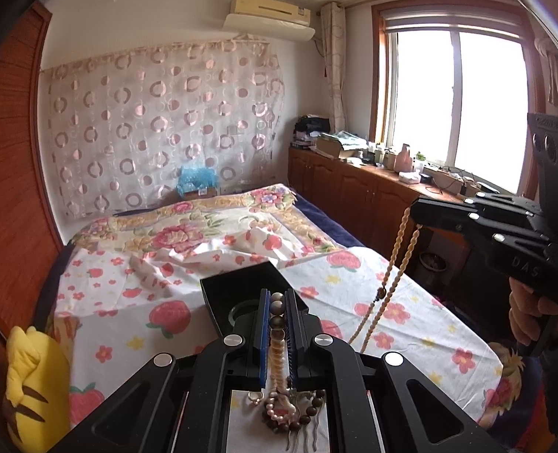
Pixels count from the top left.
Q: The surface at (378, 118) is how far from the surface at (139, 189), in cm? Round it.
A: 221 cm.
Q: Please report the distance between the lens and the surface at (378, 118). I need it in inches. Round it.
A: 68 in.
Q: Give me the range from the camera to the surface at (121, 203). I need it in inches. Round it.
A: 67 in.
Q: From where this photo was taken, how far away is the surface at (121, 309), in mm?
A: 322 mm.
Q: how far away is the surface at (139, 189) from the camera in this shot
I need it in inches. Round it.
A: 68 in.
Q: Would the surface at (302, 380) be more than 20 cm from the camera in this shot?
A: No.
